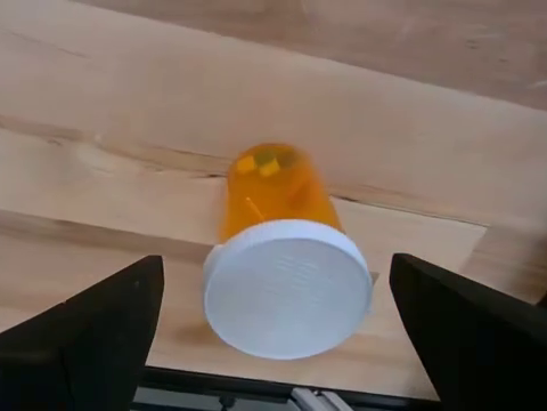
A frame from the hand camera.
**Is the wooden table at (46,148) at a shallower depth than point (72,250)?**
Yes

